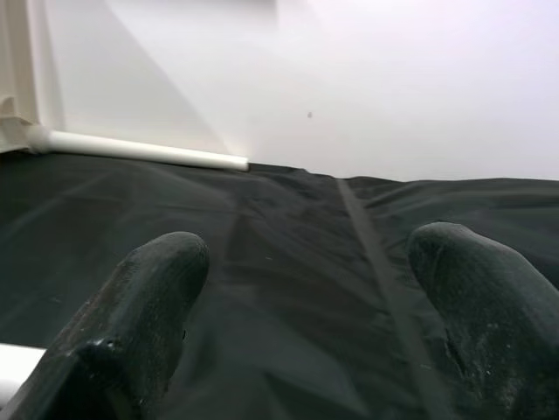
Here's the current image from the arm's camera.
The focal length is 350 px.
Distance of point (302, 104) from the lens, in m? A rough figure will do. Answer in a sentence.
The camera is separated from point (302, 104) by 0.63 metres.
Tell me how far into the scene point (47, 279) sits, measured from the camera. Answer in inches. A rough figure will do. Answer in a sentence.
Point (47, 279) sits 9 inches from the camera.
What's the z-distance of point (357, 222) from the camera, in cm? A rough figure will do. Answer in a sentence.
From the viewpoint of this photo, point (357, 222) is 41 centimetres away.
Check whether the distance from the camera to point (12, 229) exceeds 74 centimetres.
No.
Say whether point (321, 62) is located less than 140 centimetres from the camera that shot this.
Yes.
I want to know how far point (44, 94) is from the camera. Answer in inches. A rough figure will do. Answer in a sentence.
From the lens, point (44, 94) is about 26 inches away.
